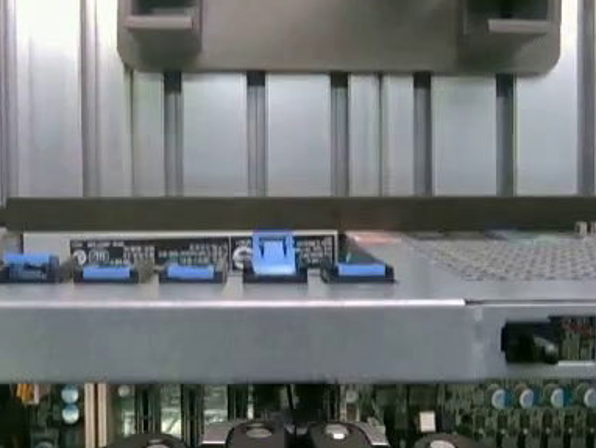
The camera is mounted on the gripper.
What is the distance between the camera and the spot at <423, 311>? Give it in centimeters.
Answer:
13
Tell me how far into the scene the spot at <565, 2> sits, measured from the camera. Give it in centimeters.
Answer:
30
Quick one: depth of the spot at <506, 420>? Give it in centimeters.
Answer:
29
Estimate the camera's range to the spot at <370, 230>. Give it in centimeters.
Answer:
28
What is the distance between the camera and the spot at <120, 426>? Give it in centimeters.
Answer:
28
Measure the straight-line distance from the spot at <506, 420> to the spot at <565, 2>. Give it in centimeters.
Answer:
20
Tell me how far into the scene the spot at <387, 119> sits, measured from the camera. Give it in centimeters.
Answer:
30
